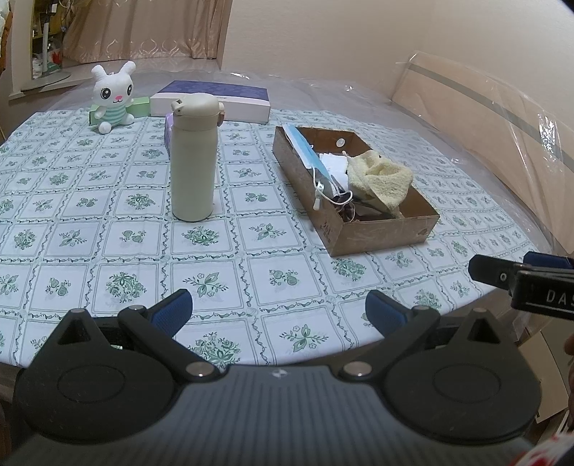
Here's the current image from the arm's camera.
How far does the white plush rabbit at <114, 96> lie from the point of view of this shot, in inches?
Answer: Looks like 19.9 inches.
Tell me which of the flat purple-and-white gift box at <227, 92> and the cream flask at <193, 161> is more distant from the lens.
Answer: I'd go with the flat purple-and-white gift box.
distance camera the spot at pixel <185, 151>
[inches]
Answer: It's roughly 12.5 inches from the lens.
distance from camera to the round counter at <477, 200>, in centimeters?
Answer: 72.4 centimeters from the camera.
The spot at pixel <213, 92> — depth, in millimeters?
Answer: I'd say 737 millimeters.
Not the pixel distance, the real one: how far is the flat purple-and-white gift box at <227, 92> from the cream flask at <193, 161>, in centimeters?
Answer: roughly 55.2 centimeters
